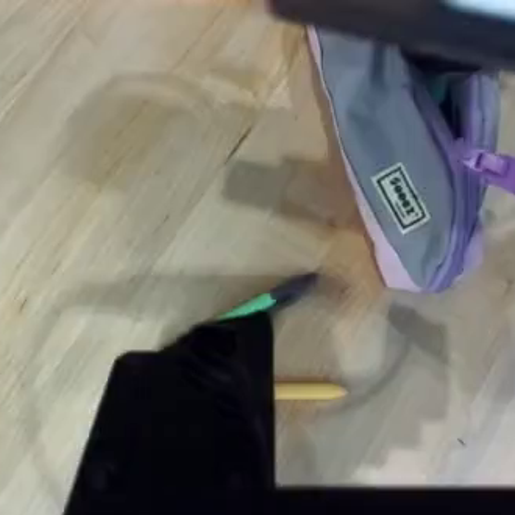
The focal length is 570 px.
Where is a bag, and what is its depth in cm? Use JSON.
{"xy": [412, 103], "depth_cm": 32.0}
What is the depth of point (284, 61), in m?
0.399
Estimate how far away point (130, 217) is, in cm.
37.6
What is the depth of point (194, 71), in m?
0.392
